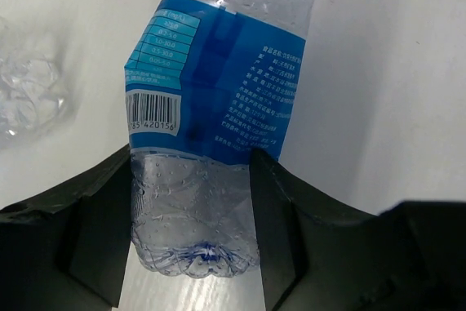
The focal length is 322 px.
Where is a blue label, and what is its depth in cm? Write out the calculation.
Position in the image: (217, 83)
Edges: (125, 66), (293, 97)
Size in pixels = √((293 - 125)² + (97 - 66)²) = 171 px
Actual size ≈ 7.0 cm
Depth = focal length · actual size / size in pixels = 322 · 7.0 / 171 = 13.2 cm
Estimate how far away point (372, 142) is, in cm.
15.9
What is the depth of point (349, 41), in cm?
16.7
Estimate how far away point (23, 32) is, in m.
0.20
